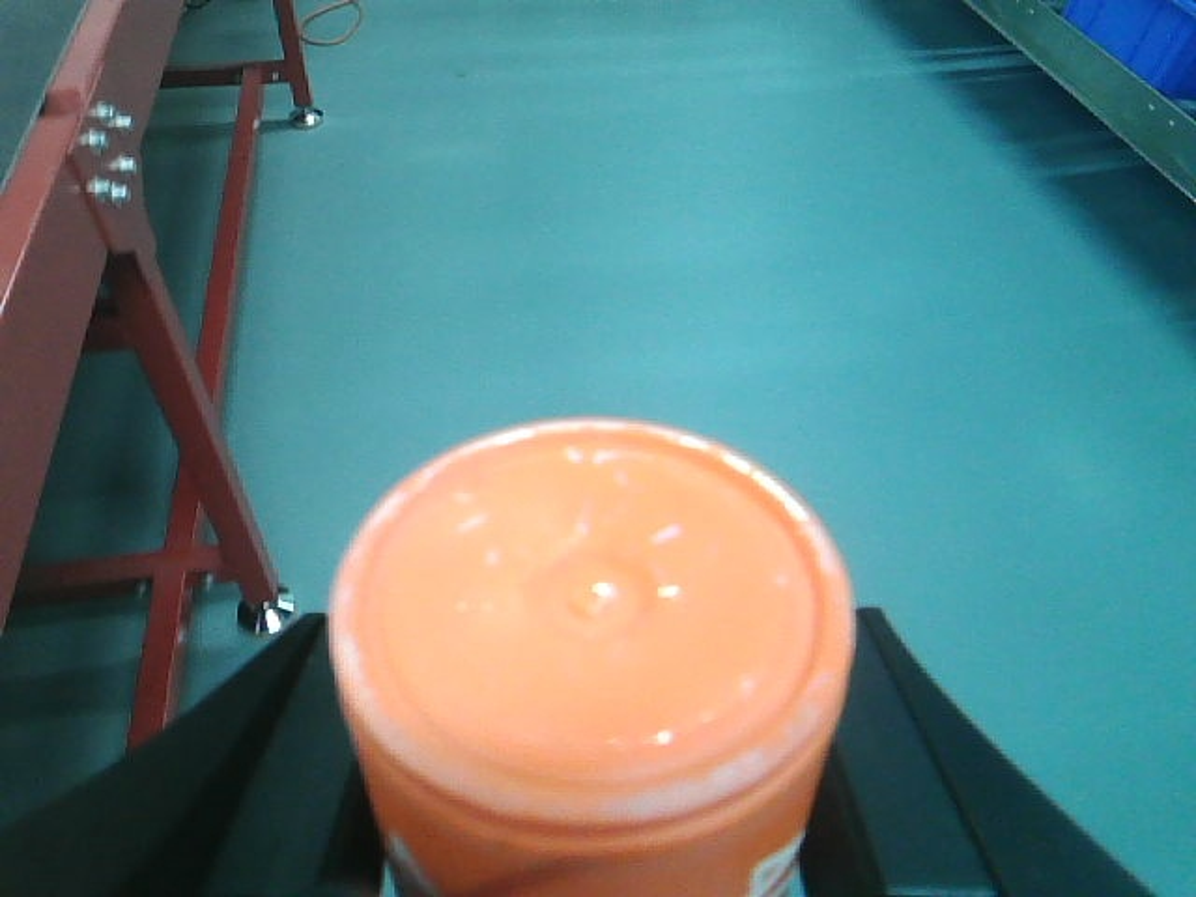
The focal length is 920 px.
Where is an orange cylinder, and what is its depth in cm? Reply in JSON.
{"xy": [593, 600], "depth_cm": 9.4}
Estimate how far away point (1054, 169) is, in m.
2.10
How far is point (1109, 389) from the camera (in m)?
1.60
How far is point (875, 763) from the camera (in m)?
0.09
